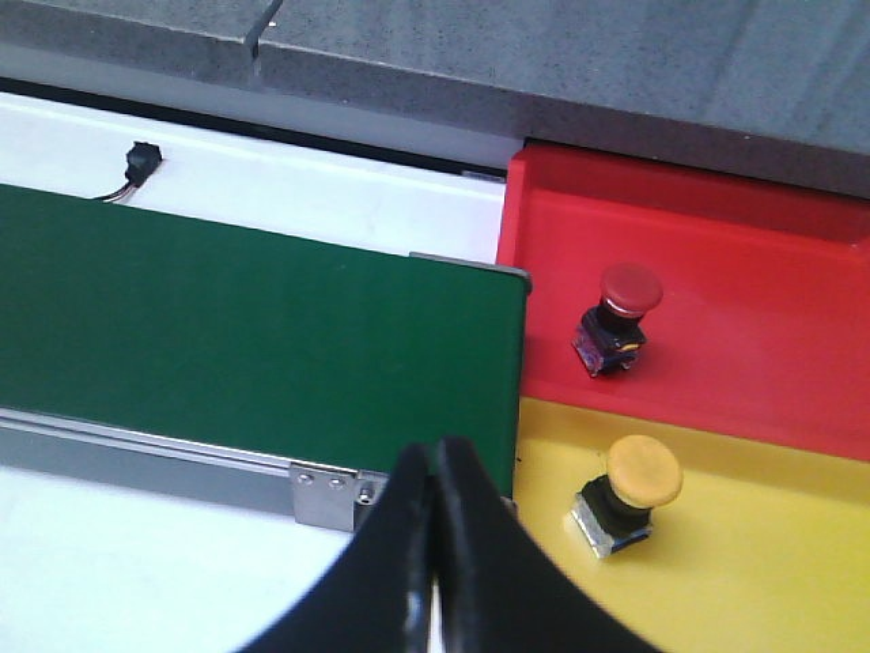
Q: Are the jaws nearer the yellow button at (645, 472) or the red tray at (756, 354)?
A: The yellow button.
Q: Fingertips: closer than 200 mm to the red-capped button at (632, 293)? Return a boolean.
A: False
